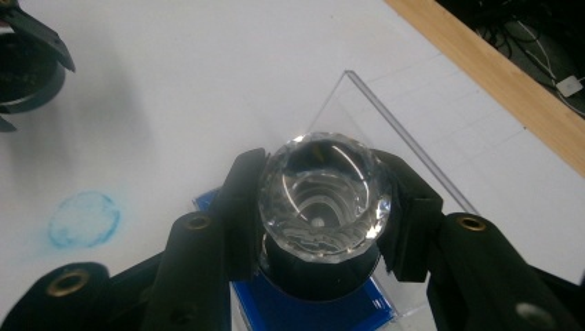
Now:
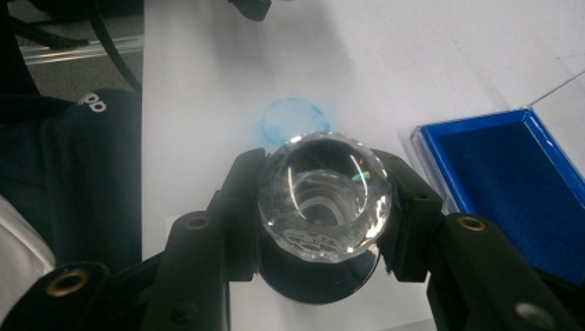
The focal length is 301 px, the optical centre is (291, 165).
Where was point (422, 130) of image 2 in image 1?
[196, 202]
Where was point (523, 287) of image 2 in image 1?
on the gripper
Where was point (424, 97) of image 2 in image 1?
[217, 162]
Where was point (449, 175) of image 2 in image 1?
hidden
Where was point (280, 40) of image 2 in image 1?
[78, 129]
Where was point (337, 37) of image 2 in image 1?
[137, 115]
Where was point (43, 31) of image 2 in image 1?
out of view
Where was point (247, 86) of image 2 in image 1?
[38, 186]
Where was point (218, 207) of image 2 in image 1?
on the gripper
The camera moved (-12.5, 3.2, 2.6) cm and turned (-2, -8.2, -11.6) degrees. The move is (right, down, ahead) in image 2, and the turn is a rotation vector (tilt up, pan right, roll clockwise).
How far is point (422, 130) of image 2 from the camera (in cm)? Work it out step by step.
Same point in image 1: (196, 202)
Lens distortion: small
With the camera's turn undone = (196, 202) rotated by (2, 8.2, 11.6) degrees = (237, 175)
Disparity in x = 237 - 422 = -185 px
Pixels from centre = 237 - 291 = -54 px
Depth = (focal length × move right - pixels from centre × move ahead) / disparity = (301 × (-12.5) - (-54) × 2.6) / (-185) = (-3762.5 - (-140.4)) / (-185) = -3622.1 / (-185) = 19.6 cm
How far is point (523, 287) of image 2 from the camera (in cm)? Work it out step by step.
Same point in image 1: it moves with the camera, so can't triangulate
Depth ≈ 5.1 cm
